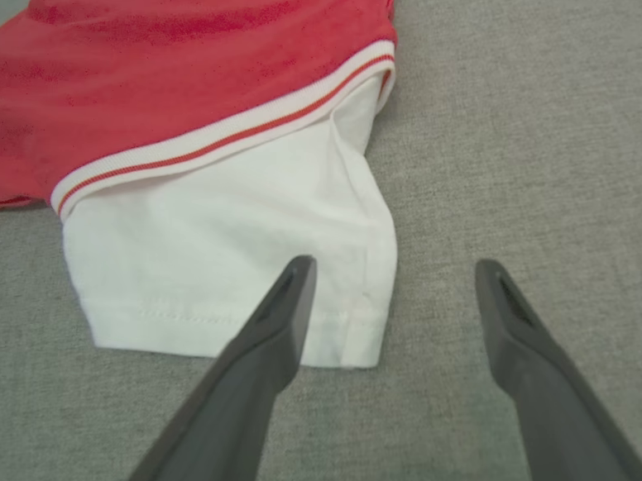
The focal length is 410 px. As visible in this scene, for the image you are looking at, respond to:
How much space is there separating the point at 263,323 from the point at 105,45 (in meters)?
0.21

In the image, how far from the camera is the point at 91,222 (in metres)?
0.17

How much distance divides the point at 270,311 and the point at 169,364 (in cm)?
8.4

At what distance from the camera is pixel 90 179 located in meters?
0.18

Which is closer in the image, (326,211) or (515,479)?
(515,479)

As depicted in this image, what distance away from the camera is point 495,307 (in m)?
0.08

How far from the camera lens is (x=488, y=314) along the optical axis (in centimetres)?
8.8

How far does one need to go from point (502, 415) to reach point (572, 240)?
0.213 feet

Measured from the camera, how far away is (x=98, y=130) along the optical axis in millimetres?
189

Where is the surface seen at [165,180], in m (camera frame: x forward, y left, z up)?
(0.181, 0.062, 0.025)

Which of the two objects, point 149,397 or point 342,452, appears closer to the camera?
point 342,452

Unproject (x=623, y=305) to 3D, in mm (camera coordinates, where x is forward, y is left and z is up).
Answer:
(116, -99, -21)

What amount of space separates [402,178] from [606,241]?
7.9 cm

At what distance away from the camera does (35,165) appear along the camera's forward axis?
19.5 cm

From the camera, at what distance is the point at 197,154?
0.18 m

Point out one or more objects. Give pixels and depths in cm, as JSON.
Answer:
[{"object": "white sleeve", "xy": [219, 235], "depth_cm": 16.0}]

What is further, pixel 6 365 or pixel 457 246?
pixel 6 365

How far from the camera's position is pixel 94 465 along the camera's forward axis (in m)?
0.15
